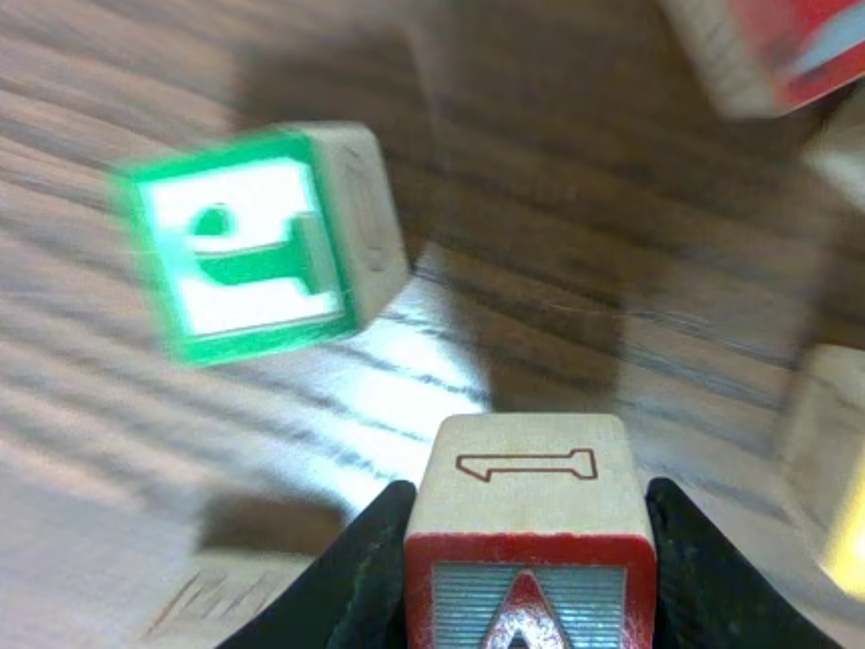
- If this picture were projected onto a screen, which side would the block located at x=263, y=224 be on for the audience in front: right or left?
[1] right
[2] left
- 2
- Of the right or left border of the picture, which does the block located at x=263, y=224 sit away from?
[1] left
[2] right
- 2
